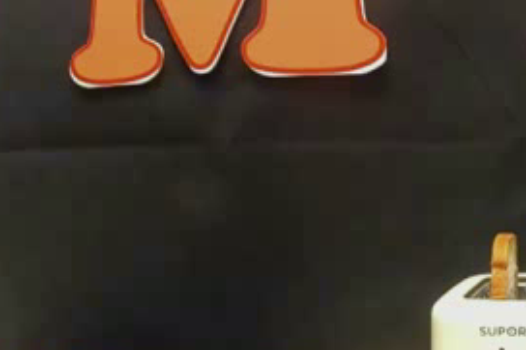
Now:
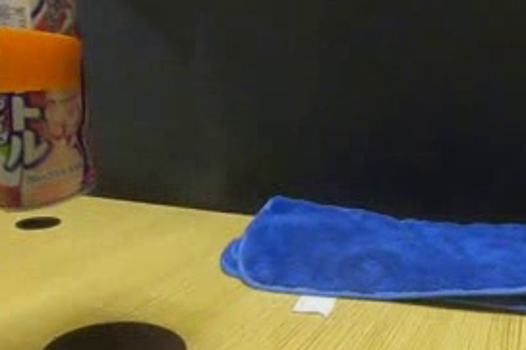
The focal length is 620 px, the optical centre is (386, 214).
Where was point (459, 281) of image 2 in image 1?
out of view
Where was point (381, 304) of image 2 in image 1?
out of view
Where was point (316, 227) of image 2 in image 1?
out of view
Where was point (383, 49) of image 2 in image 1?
[117, 230]
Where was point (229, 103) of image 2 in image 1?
[6, 276]
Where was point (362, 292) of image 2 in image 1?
out of view
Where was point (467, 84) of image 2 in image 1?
[184, 256]
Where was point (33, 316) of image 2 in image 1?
out of view
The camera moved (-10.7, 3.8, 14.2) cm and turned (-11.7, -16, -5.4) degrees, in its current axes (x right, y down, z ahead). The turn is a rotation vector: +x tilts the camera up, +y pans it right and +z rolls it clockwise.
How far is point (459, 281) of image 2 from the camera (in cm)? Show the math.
Match in image 1: out of view, so can't triangulate
Depth by eye ≈ 48.0 cm
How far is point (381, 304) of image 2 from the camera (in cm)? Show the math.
Match in image 1: out of view, so can't triangulate
Depth by eye ≈ 47.2 cm
